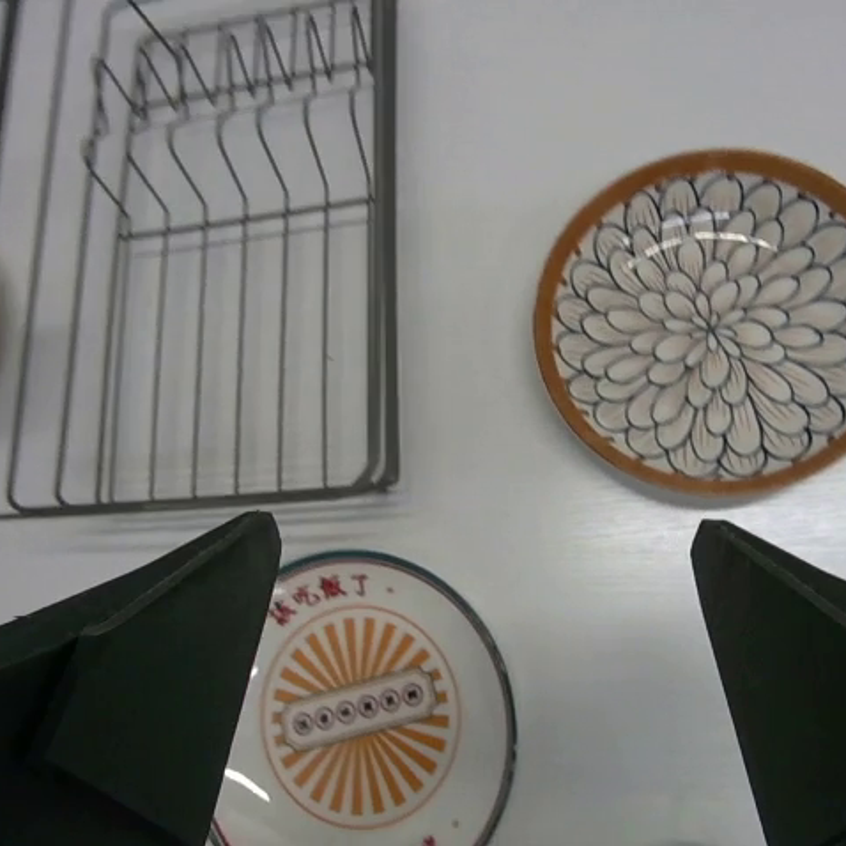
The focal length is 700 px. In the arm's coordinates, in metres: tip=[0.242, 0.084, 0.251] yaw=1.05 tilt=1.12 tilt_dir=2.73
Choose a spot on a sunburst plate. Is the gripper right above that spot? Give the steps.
Sunburst plate: at (365, 698)
Spot straight below the gripper: (586, 581)
Offset right in the picture ~ -0.133 m
Offset up in the picture ~ -0.066 m
Picture right, in the arm's axes = (cos(yaw), sin(yaw)) = (cos(1.05), sin(1.05)) = (0.498, 0.867)
Picture up, in the arm's axes = (-sin(yaw), cos(yaw)) = (-0.867, 0.498)
Move = offset right * picture right + offset up * picture up = -0.133 * (0.498, 0.867) + (-0.066) * (-0.867, 0.498) = (-0.009, -0.148) m
Target = tip + move = (0.242, 0.084) + (-0.009, -0.148) = (0.233, -0.064) m
Length of the move = sqrt((-0.009)**2 + (-0.148)**2) = 0.148 m
Lined up (within 0.02 m)? 0.148 >= 0.02, so no
